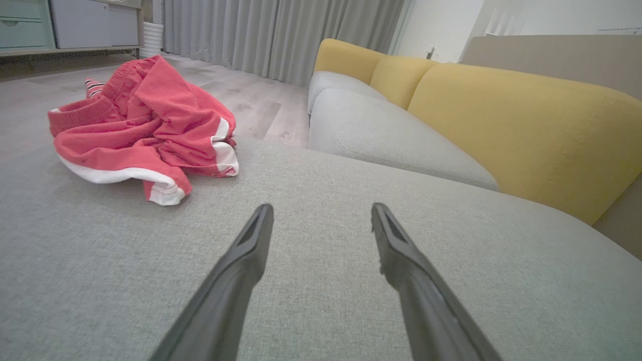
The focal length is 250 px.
The distance from the camera to the garment @ (145, 125) is 27.9 cm.
Straight-line distance, the point at (367, 56) to the garment @ (145, 125): 283.7 cm.
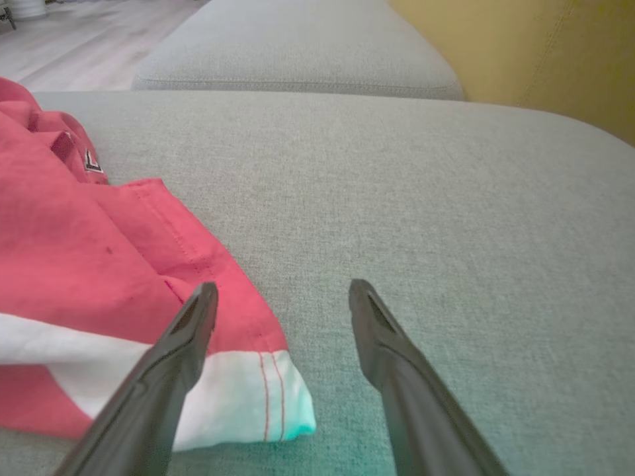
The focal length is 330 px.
The distance from the camera to the yellow wall @ (569, 53) is 45.2 cm.
Straight-line distance, the white hem @ (251, 390) to the yellow wall @ (569, 53): 56.4 cm.
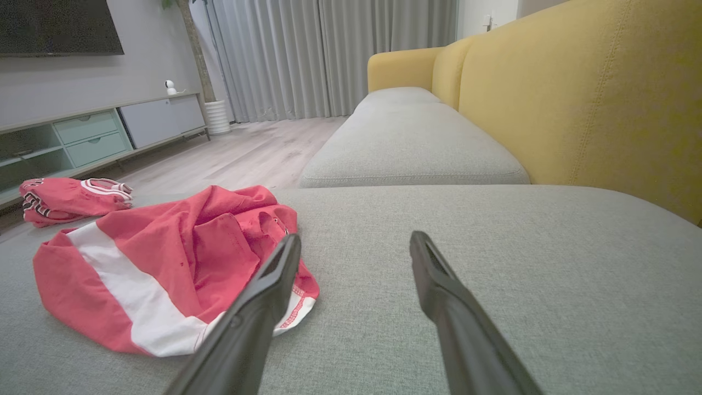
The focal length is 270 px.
The distance from the camera to the point at (258, 135) is 304.2 cm.
Straight-line distance, the point at (258, 135) to the garment @ (165, 252): 309.3 cm.
